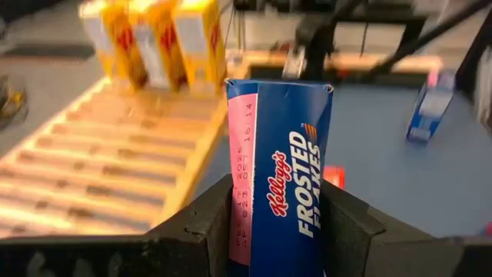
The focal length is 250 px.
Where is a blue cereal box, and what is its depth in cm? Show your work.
Location: (279, 110)
Edges: (233, 178), (321, 178)
Span in pixels = 321 - 233 = 88 px
Real span: about 3.0 cm
Distance = focal length * real span / span in pixels = 250 * 3.0 / 88 = 8.5 cm
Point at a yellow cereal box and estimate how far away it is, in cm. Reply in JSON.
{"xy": [195, 15], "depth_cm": 29.4}
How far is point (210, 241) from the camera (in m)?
0.062
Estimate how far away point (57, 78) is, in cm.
271.7
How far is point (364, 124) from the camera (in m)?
0.555
